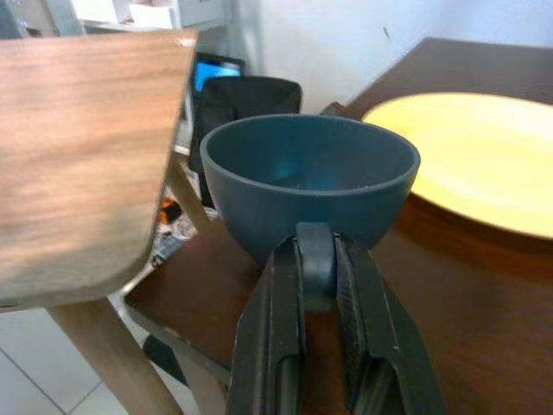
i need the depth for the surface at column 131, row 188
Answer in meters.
Approx. 0.230 m
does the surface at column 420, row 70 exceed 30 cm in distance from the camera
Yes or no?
Yes
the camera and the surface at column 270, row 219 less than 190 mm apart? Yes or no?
Yes
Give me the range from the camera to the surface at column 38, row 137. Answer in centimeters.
Approx. 29.7 cm
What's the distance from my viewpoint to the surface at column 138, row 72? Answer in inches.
Approx. 18.1 in
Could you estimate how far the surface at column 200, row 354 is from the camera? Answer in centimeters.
Approx. 16.1 cm
